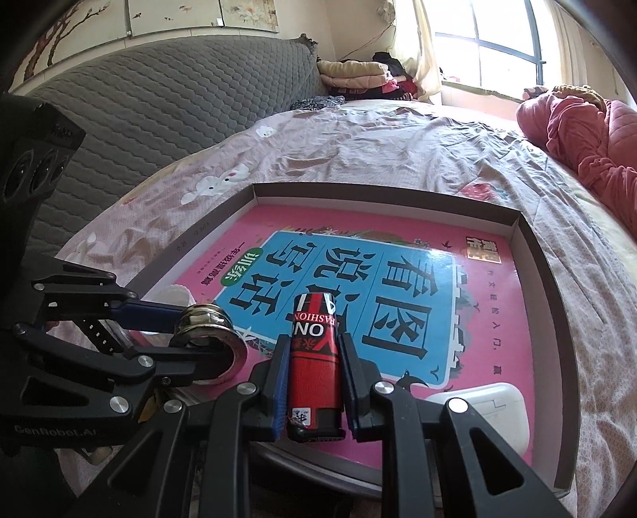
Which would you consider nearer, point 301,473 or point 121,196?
point 301,473

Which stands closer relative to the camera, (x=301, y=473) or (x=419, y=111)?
(x=301, y=473)

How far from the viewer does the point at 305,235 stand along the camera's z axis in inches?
8.87

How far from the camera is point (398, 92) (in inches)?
51.87

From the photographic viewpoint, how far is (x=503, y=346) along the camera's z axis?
0.365 feet

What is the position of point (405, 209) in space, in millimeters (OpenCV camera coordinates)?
(87, -67, 220)

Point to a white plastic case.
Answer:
(482, 410)

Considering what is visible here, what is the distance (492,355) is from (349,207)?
0.630 feet

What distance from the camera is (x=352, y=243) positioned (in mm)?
204

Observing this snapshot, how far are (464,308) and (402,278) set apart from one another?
0.05 meters

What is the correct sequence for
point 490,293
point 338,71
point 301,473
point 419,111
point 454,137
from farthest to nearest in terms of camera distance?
point 338,71 > point 419,111 > point 454,137 > point 490,293 > point 301,473

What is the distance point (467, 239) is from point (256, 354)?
196 mm

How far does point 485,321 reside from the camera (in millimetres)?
128

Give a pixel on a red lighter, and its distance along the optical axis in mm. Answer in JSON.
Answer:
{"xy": [314, 358], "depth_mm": 104}

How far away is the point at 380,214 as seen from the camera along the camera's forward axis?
234 millimetres

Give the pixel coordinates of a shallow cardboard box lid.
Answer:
(549, 302)

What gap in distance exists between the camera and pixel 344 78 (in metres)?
1.31

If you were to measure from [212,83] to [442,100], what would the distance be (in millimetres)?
2321

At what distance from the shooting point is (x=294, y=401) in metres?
0.09

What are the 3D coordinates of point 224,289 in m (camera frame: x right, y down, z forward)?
(-0.073, 0.009, 0.186)
